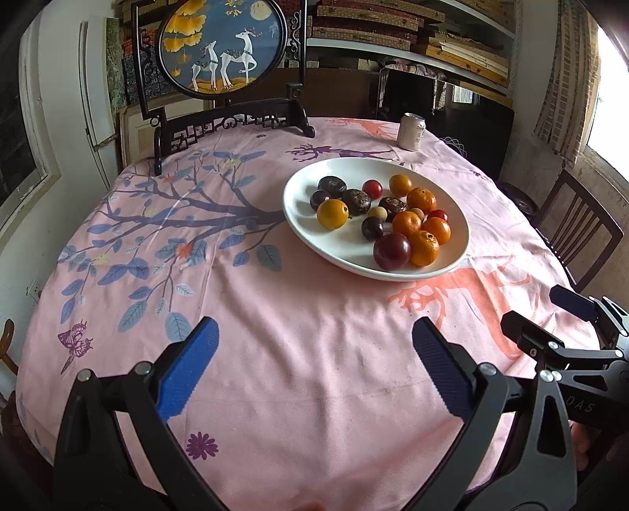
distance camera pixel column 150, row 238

28.0 cm

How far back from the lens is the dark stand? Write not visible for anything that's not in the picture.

36.5 cm

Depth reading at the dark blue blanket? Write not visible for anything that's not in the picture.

not visible

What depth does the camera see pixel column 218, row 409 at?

14.9 cm

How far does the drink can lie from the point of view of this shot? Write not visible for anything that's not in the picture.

50.2 cm

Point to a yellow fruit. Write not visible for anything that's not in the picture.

column 332, row 215

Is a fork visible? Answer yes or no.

no

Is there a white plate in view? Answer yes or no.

yes

